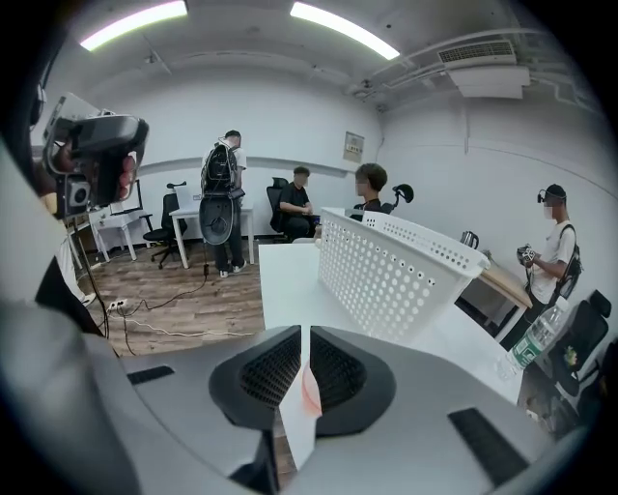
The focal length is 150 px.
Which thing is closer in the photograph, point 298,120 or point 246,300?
point 246,300

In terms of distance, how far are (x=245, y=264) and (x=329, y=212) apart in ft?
5.956

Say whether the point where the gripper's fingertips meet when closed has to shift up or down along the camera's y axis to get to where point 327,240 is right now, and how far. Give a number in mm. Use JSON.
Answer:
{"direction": "up", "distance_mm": 87}

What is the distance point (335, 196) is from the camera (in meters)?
2.930

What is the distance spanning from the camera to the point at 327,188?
9.172ft

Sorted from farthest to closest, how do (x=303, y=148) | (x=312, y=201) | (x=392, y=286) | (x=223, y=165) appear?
1. (x=312, y=201)
2. (x=303, y=148)
3. (x=223, y=165)
4. (x=392, y=286)

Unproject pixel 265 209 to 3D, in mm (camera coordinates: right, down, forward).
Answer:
(-768, -819, 2586)

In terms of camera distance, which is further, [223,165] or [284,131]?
[284,131]

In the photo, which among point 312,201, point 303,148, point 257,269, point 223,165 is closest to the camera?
point 223,165

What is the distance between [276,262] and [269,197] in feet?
6.506

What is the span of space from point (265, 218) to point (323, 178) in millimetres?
1368

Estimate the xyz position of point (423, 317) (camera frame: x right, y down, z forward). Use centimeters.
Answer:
(16.0, 8.8, 16.0)

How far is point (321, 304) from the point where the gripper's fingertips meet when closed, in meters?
0.274

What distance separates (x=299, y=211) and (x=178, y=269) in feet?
6.130

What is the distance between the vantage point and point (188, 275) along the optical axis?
1.548m

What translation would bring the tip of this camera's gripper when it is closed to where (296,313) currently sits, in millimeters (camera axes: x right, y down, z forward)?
(-16, 89, 225)

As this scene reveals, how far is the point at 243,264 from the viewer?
1.840 meters

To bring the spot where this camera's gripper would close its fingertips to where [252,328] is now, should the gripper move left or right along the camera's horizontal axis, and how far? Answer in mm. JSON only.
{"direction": "left", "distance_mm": 441}

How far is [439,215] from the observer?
1837 mm

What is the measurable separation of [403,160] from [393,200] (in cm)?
83.1

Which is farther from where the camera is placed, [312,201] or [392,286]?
[312,201]

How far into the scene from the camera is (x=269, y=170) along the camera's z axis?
90.55 inches

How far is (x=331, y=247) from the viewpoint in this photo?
1.191 feet

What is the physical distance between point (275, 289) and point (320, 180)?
2765 millimetres

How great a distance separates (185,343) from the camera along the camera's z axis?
822 mm

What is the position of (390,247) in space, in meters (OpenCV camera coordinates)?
(0.126, -0.010, 0.202)

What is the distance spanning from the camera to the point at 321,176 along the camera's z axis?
2642mm
